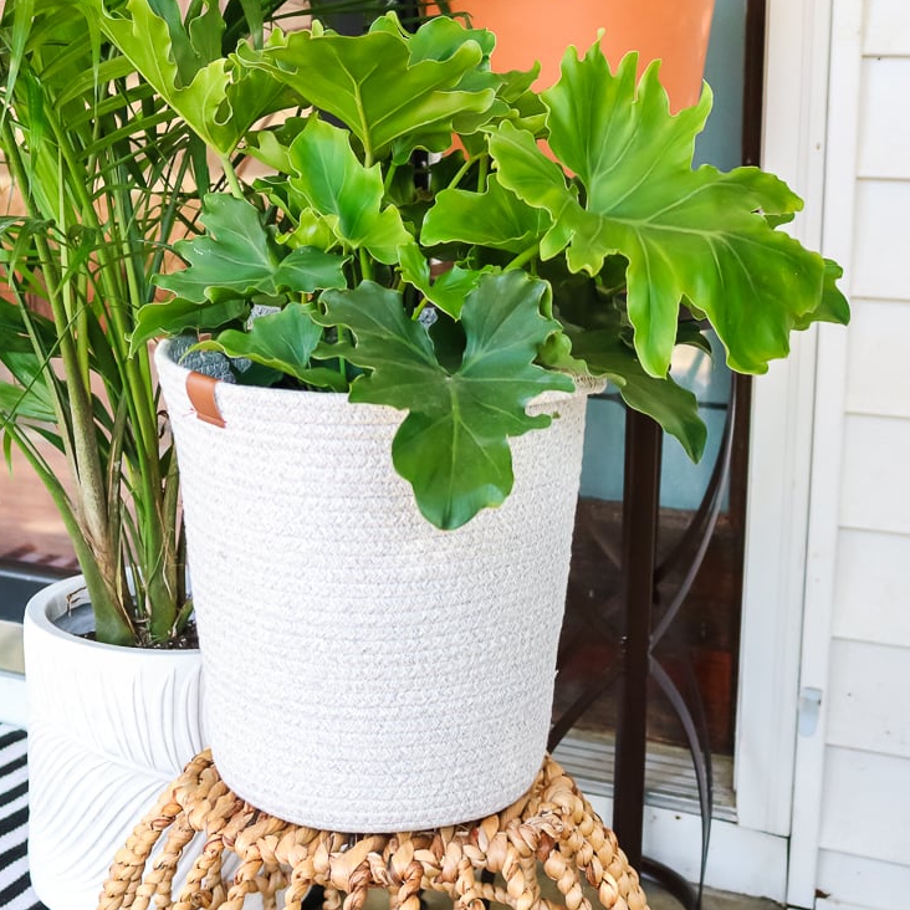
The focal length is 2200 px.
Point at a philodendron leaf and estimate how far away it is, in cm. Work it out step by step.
Position in the image: (661, 215)
Opposite edges: (545, 102), (787, 335)
Size in the image = sqrt((787 - 545)**2 + (335 - 102)**2) = 336 px
Actual size ~ 18.5 cm
Depth = focal length * actual size / size in the image = 2200 * 18.5 / 336 = 121.1 cm
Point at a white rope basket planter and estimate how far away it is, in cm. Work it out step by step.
Position in the image: (368, 609)
Opposite edges: (167, 344), (475, 814)
Size in the image = sqrt((475 - 167)**2 + (814 - 344)**2) = 562 px
Actual size ~ 33.8 cm
Depth = focal length * actual size / size in the image = 2200 * 33.8 / 562 = 132.3 cm
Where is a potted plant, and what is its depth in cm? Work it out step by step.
Position in the image: (428, 389)
Opposite edges: (308, 819), (517, 73)
Size in the image = sqrt((517 - 308)**2 + (819 - 73)**2) = 775 px
Actual size ~ 45.4 cm
Depth = focal length * actual size / size in the image = 2200 * 45.4 / 775 = 128.9 cm
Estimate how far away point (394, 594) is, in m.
1.294
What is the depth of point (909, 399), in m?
1.699
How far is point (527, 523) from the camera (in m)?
1.314
